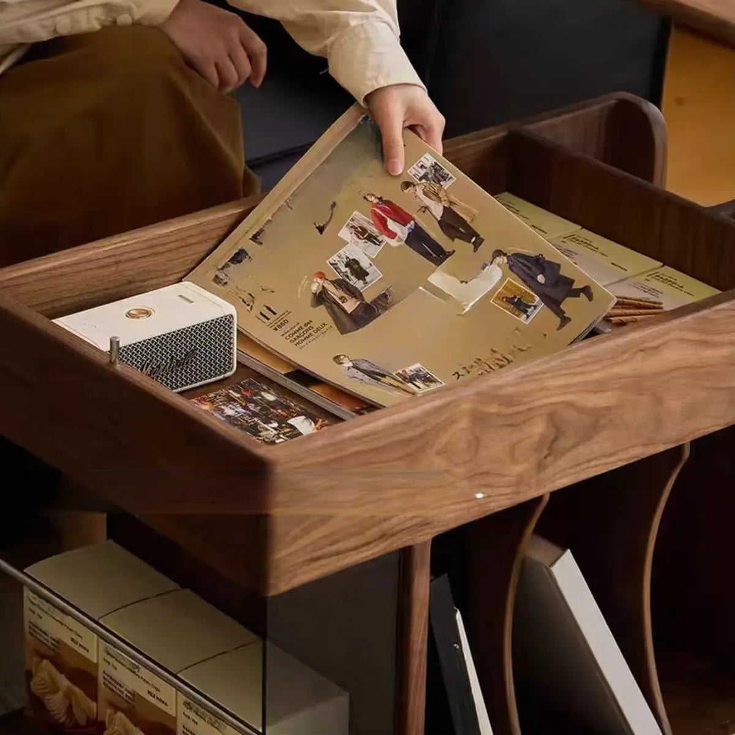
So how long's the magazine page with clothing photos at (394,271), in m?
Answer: 0.3 meters
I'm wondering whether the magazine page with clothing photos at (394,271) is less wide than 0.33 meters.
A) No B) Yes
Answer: B)
